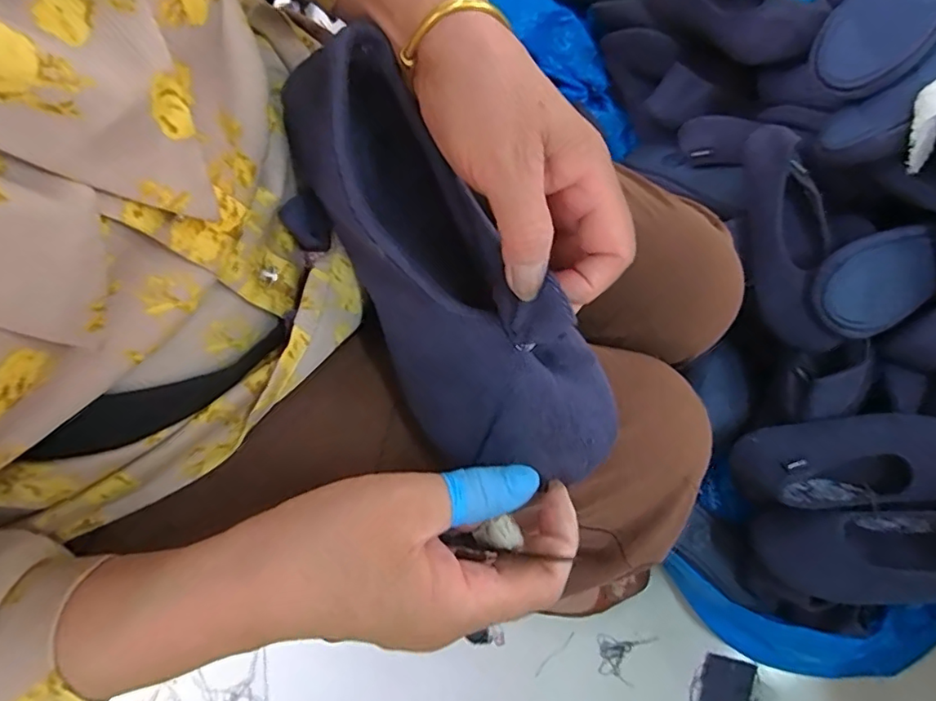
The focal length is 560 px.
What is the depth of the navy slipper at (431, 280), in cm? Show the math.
Edges: (297, 65), (573, 483)
True span parallel to the image plane ≈ 24.3 cm
Apparent span = √((573 - 297)² + (483 - 65)²) = 501 px
Distance from the camera = focal length × true span / apparent span = 560 × 24.3 / 501 = 27.2 cm
